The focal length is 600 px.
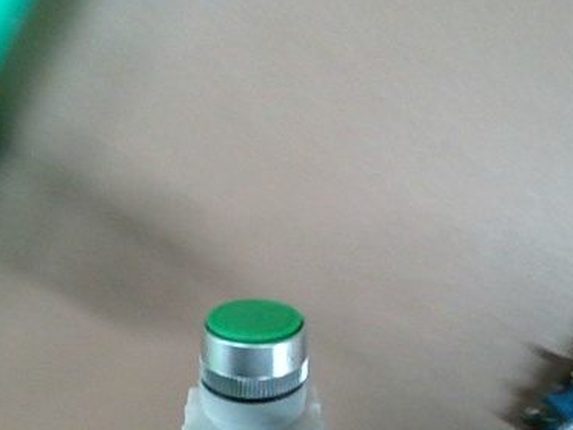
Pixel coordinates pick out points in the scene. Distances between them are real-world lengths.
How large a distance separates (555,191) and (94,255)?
7.76 inches

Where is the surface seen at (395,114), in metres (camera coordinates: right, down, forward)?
(0.044, -0.040, 0.246)

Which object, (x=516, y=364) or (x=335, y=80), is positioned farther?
(x=516, y=364)

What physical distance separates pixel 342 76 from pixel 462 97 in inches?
1.94

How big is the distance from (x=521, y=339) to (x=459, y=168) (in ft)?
0.276

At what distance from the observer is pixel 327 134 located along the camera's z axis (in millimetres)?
247

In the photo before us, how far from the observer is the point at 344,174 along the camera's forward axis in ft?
0.821

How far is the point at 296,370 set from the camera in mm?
140

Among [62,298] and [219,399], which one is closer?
[219,399]

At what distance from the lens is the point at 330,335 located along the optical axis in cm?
26.3

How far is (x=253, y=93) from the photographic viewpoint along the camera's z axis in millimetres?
244

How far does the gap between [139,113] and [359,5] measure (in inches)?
3.78

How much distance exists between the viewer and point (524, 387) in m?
0.269

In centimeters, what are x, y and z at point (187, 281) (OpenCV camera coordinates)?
(-4.3, 2.9, 25.8)

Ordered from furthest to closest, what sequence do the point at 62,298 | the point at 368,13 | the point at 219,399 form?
the point at 62,298 > the point at 368,13 > the point at 219,399

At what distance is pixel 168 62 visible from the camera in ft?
0.792

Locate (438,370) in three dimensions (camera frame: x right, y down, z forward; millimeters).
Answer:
(70, 71, 267)

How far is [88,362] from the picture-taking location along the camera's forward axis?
265 millimetres

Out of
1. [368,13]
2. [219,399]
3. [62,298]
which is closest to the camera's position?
[219,399]

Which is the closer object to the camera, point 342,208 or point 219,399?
point 219,399

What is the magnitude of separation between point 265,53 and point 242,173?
4.8 centimetres

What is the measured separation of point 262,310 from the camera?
0.153 meters

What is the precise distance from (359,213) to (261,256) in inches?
1.80
